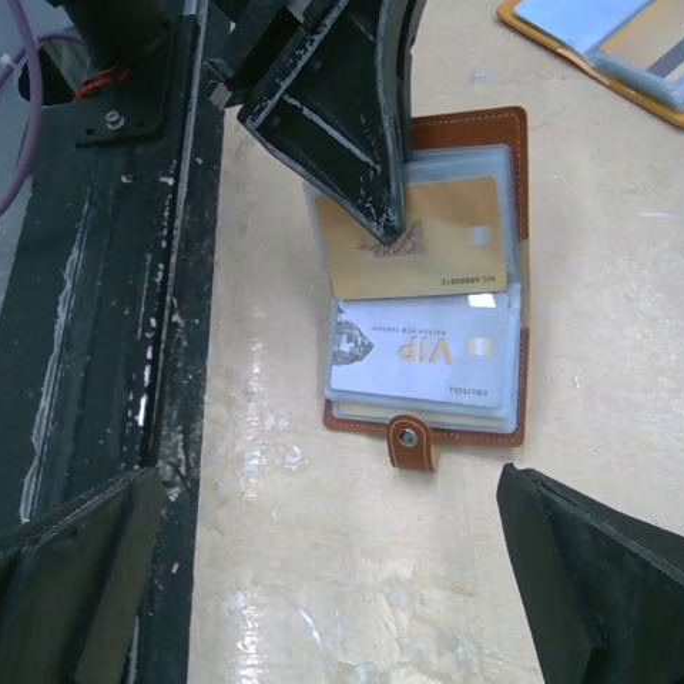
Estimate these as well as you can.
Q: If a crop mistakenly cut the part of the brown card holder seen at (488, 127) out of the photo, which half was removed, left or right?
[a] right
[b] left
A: a
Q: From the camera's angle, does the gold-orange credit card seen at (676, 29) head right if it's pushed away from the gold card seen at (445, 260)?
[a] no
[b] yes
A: b
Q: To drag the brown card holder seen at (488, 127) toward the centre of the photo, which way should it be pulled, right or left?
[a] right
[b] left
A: b
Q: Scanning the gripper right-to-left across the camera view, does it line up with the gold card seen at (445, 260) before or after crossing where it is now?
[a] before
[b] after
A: a
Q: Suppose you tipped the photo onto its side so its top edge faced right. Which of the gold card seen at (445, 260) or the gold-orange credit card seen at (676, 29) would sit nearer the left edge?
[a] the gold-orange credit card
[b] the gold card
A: b
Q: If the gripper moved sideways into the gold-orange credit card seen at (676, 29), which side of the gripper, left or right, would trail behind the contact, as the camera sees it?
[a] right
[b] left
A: b
